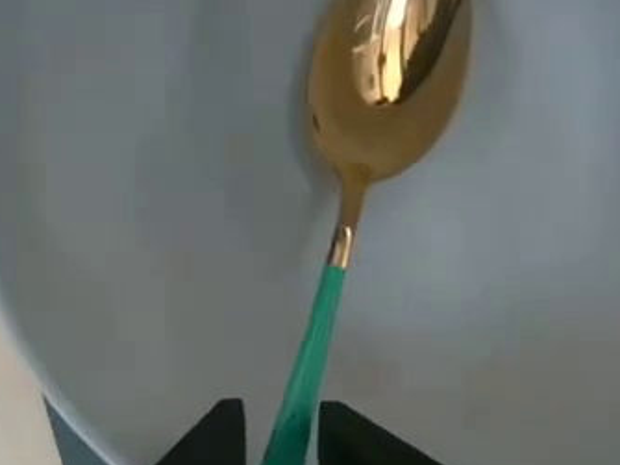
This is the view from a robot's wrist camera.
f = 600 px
To line up on the spoon at [395, 34], the camera view shows the gripper should go up.
In the pointing direction, the distance still to close between the jaws and the spoon at [395, 34] is 5 centimetres.
Compared with the jaws, the spoon at [395, 34] is off to the right.
